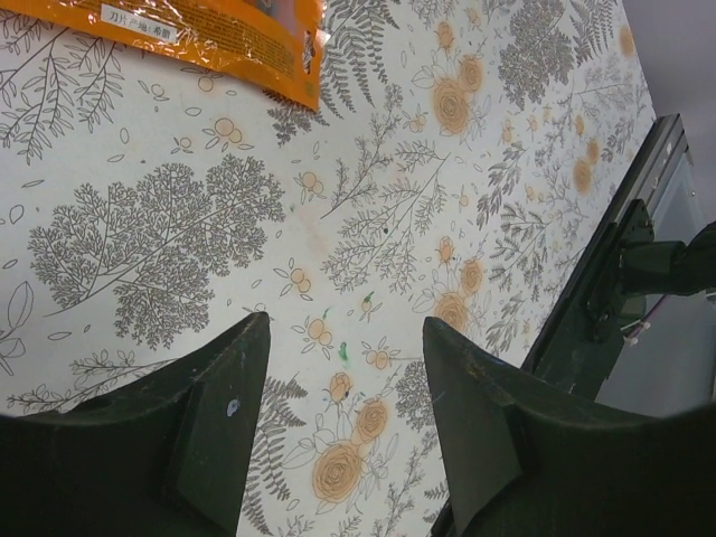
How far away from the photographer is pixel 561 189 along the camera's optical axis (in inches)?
17.99

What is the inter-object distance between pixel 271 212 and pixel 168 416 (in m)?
0.203

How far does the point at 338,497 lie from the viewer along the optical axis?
11.53 inches

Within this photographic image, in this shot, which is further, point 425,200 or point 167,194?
point 425,200

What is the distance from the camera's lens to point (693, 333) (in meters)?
0.707

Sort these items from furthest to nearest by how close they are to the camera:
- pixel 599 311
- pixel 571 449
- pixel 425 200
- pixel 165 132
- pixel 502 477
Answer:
pixel 599 311 → pixel 425 200 → pixel 165 132 → pixel 502 477 → pixel 571 449

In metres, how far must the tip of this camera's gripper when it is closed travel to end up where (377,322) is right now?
0.165

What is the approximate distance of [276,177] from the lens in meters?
0.264

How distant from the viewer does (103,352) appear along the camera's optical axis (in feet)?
0.691

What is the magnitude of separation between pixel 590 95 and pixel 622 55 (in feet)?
0.356

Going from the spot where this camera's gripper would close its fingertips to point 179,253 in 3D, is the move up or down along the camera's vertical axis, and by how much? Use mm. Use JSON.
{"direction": "up", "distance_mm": 28}

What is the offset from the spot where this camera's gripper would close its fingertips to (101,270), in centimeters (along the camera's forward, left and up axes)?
(6.0, 11.8, 1.9)

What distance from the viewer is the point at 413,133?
330 mm

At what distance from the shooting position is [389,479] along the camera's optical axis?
32.0 centimetres

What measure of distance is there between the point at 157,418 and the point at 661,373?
75.4 cm

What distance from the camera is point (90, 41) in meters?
0.205

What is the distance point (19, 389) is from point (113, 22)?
169 mm

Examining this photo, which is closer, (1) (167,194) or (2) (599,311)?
(1) (167,194)

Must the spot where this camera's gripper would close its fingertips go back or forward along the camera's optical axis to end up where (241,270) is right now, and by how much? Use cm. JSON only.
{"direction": "forward", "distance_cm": 10.2}

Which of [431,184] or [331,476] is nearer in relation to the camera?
[331,476]

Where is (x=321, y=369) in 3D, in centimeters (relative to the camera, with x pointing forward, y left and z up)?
(28.5, 1.8, -6.3)

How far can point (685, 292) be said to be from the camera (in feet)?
1.565

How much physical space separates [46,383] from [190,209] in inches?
4.17

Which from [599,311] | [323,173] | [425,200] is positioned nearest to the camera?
[323,173]

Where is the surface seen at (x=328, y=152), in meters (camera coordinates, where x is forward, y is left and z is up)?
(0.286, 0.014, 0.078)

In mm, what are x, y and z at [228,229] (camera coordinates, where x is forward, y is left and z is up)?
(247, 68, 24)

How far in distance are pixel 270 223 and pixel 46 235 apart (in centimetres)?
11.2
